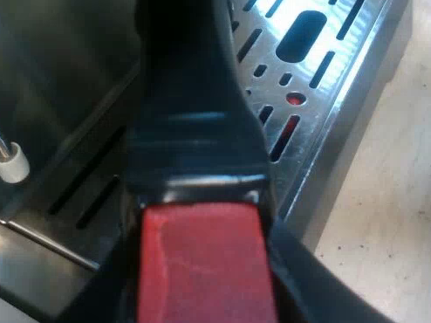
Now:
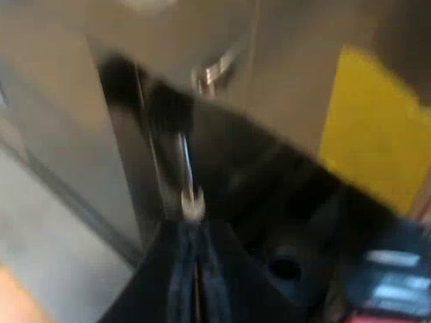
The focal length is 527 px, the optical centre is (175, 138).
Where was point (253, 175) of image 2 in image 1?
[92, 125]
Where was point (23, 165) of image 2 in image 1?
out of view
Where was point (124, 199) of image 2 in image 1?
out of view
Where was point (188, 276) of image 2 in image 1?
on the gripper
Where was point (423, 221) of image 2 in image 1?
out of view
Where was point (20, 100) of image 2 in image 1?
out of view
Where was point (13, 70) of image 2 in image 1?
out of view
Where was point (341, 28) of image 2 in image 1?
out of view
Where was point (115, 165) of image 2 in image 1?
out of view
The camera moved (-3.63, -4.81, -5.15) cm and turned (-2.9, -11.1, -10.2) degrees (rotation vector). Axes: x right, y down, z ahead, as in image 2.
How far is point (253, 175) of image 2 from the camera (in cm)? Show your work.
Match in image 1: (92, 125)
Lens distortion: small
Corrected for the turn = (92, 125) rotated by (2.9, 11.1, 10.2) degrees = (200, 93)
Shift in y = 93 - 175 = -82 px
Pixels from centre = 93 - 138 = -45 px
Depth = (focal length * move down - pixels from centre * move ahead) / shift = (527 * (-4.81) - (-45) * (-5.15)) / (-82) = (-2534.87 - 231.75) / (-82) = -2766.62 / (-82) = 33.7 cm
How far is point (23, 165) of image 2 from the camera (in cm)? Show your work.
Match in image 1: out of view, so can't triangulate
Depth: about 36.5 cm
